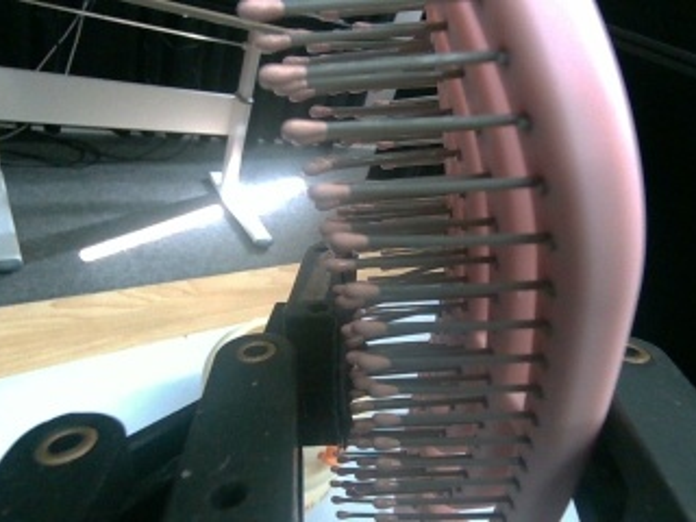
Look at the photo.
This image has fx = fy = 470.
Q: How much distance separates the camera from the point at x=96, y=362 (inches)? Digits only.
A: 14.6
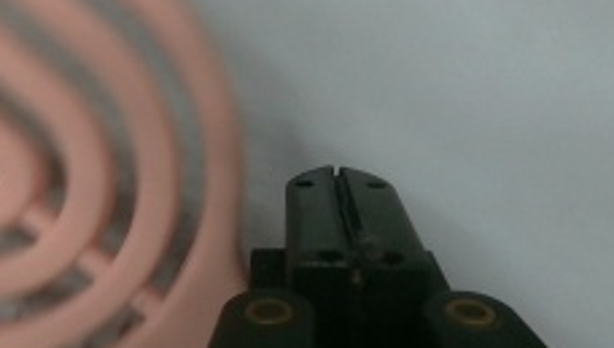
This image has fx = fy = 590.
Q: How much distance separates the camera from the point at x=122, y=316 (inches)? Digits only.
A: 3.6
